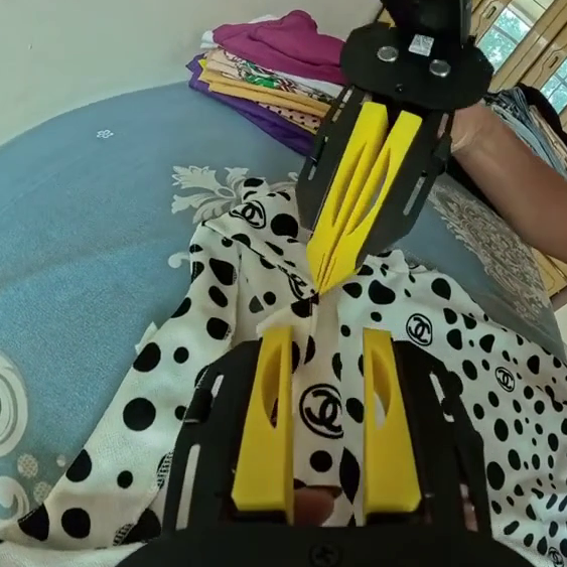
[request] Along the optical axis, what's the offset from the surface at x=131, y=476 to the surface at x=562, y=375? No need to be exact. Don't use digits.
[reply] sixteen centimetres
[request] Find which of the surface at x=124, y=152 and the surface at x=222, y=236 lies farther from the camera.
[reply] the surface at x=124, y=152
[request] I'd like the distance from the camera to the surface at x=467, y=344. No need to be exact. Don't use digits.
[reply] twenty-eight centimetres
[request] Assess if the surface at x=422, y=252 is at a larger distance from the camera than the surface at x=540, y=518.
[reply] yes
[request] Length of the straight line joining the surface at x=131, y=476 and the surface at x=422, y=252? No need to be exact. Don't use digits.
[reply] forty-two centimetres
